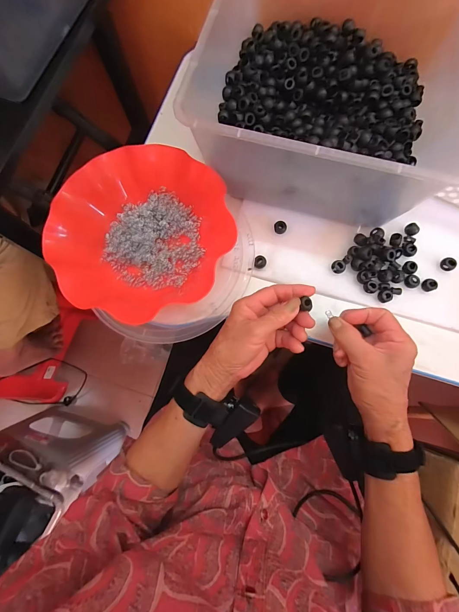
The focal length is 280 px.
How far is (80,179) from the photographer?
0.366 m

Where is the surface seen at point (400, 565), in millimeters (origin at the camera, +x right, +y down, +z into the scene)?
(167, 254, 275)

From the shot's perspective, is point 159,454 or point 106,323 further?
point 106,323

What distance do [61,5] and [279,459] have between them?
0.684 metres

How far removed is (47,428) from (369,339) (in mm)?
1084

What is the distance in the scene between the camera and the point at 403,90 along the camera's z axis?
0.388 m

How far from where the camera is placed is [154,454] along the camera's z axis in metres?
0.319

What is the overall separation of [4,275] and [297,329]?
596 mm

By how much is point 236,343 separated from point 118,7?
1.787 feet

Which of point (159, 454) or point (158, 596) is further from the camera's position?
point (159, 454)

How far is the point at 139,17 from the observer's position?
0.458 m

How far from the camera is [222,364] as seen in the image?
312 mm

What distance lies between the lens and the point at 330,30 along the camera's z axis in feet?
1.284

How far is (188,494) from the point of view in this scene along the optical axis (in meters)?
0.370

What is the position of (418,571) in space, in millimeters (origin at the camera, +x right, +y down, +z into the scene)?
(180, 253, 268)

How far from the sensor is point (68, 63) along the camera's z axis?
387mm

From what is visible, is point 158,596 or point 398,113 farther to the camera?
point 398,113

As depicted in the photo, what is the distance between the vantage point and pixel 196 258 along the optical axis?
1.262ft

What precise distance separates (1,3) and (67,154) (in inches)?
9.44

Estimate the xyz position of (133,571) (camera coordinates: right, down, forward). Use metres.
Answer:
(-0.076, 0.211, 0.224)

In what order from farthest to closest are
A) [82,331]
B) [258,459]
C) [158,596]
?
1. [82,331]
2. [258,459]
3. [158,596]

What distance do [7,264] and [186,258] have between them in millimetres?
423

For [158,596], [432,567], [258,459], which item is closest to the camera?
[158,596]
